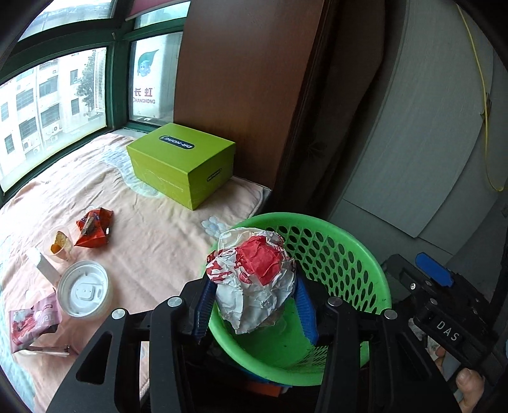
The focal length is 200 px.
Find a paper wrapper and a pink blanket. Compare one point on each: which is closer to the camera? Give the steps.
Paper wrapper: at (251, 267), depth ≈ 10.0 cm
Pink blanket: at (157, 248), depth ≈ 28.1 cm
Depths: 10.0 < 28.1
Closer to the camera: paper wrapper
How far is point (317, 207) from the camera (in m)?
0.821
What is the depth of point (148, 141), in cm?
35.9
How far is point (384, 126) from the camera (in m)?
0.431
